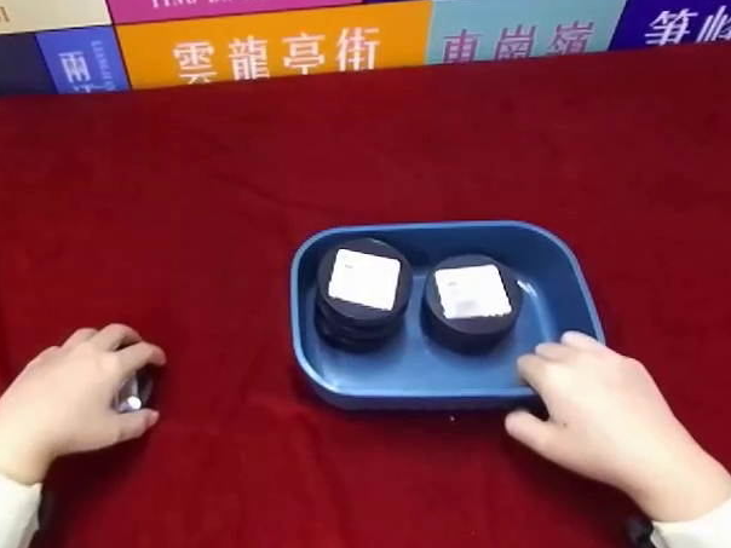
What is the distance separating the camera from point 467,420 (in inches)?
22.66

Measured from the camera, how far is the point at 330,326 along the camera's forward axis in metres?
0.594

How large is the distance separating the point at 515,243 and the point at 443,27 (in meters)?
0.349

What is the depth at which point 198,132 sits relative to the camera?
752 mm

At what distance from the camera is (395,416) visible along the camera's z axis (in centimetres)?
57.0

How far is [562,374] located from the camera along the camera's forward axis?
0.508 meters

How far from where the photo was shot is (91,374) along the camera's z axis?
467mm

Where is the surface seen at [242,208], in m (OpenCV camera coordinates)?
(-0.134, -0.071, 0.689)

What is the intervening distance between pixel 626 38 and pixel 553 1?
0.381 ft

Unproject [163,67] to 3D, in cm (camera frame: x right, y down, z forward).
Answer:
(-26.2, -27.2, 79.3)

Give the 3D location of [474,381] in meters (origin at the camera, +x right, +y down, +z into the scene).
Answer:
(0.089, 0.090, 0.581)

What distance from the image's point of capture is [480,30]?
82.2 cm

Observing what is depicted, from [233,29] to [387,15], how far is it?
0.191 meters

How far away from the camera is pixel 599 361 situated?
20.34 inches

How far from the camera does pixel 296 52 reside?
800 millimetres
